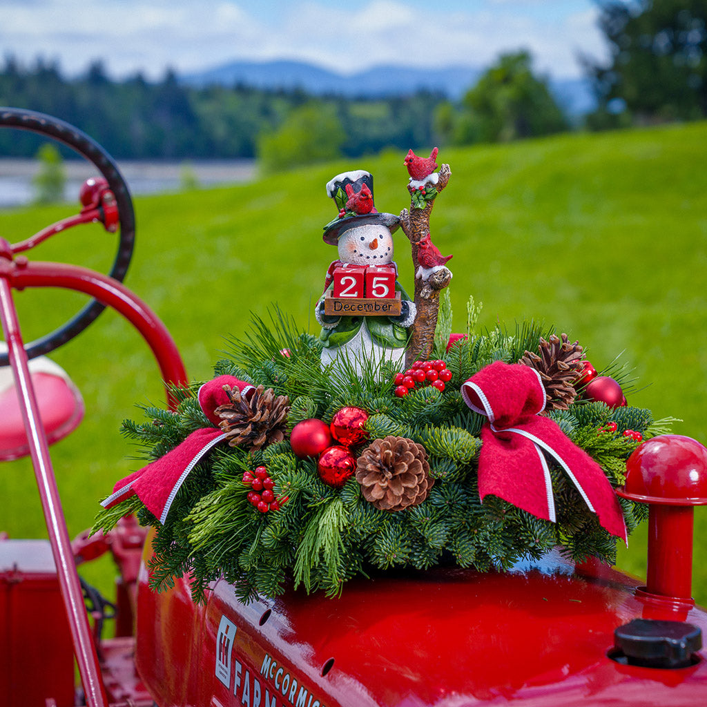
The physical length of the evergreen garland comes to roughly 53 cm.
In reality, the black top hat is 7 cm wide.
The true width of the pinecone seen at (393, 473) is 7 cm.
Checking the black top hat against the black fuel cap, the farther from the camera turns out to be the black top hat.
